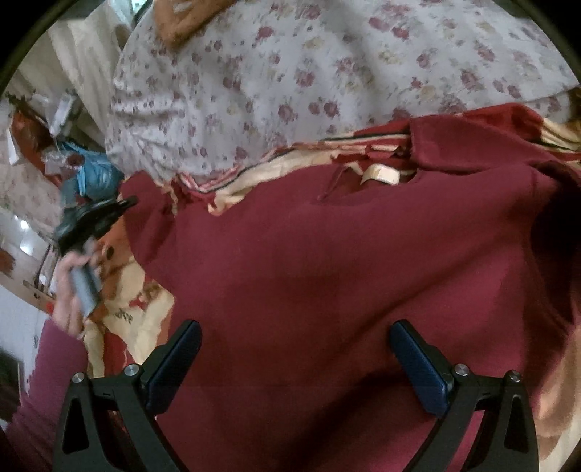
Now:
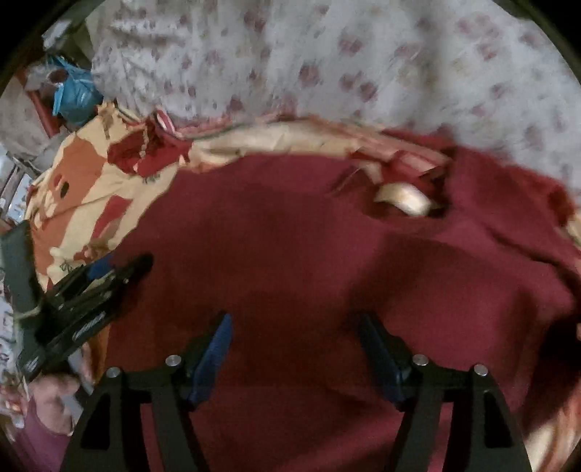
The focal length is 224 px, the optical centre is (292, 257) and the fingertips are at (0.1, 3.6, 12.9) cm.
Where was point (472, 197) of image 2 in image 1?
[435, 153]
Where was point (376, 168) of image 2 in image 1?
[357, 164]
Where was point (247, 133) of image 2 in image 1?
[255, 172]
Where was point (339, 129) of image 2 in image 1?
[321, 146]
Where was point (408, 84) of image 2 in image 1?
[357, 90]
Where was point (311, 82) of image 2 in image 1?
[289, 118]
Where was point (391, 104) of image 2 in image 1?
[352, 112]
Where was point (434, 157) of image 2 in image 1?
[397, 137]
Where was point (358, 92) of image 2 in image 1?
[325, 112]
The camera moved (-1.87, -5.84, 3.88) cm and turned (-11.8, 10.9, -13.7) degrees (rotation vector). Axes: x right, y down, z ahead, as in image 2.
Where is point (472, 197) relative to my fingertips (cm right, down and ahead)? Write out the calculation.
Match in image 1: (435, 153)
Lens distortion: noticeable, but triangulation still works here
Without the rotation = (435, 153) rotated by (11.8, -10.9, 13.7) degrees = (417, 140)
Parallax in y = 140 − 197 = -57 px
Pixels from centre = 140 − 257 = -117 px
Depth = (focal length × move down − pixels from centre × move ahead) ÷ parallax = (224 × (-5.84) − (-117) × 3.88) ÷ (-57) = (-1308.16 − (-453.96)) ÷ (-57) = -854.2 ÷ (-57) = 15.0 cm
Right of the camera ≈ 16.4 cm
Down from the camera ≈ -5.5 cm
From the fingertips = (right, down, depth) − fingertips = (16.4, -5.5, 15.0) − (0.1, 3.6, 12.9) = (16.3, -9.1, 2.1) cm
Between the fingers? no
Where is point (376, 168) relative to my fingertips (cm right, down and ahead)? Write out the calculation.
Match in image 1: (357, 164)
Lens distortion: noticeable, but triangulation still works here
Without the rotation = (357, 164) rotated by (11.8, -10.9, 13.7) degrees = (344, 126)
Parallax in y = 126 − 168 = -42 px
Pixels from centre = 126 − 257 = -131 px
Depth = (focal length × move down − pixels from centre × move ahead) ÷ parallax = (224 × (-5.84) − (-131) × 3.88) ÷ (-42) = (-1308.16 − (-508.28)) ÷ (-42) = -799.88 ÷ (-42) = 19.0 cm
Right of the camera ≈ 7.9 cm
Down from the camera ≈ -8.5 cm
From the fingertips = (right, down, depth) − fingertips = (7.9, -8.5, 19.0) − (0.1, 3.6, 12.9) = (7.8, -12.1, 6.1) cm
Between the fingers? no
